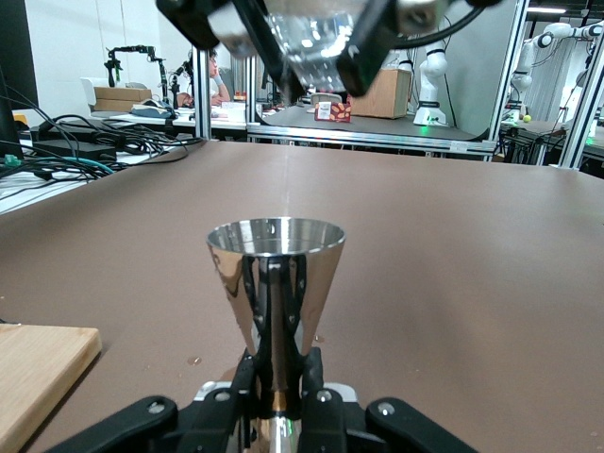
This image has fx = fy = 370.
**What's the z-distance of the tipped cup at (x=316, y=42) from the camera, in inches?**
The tipped cup at (x=316, y=42) sits about 8.1 in away.

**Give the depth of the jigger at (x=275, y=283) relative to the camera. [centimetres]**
11.0 cm, roughly.

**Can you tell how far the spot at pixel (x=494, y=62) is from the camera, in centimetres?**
Approximately 179.6 cm.

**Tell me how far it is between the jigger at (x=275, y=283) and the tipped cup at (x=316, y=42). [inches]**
Roughly 6.2 in.

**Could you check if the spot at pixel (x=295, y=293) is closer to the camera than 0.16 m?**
Yep

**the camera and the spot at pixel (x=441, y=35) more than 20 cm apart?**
Yep

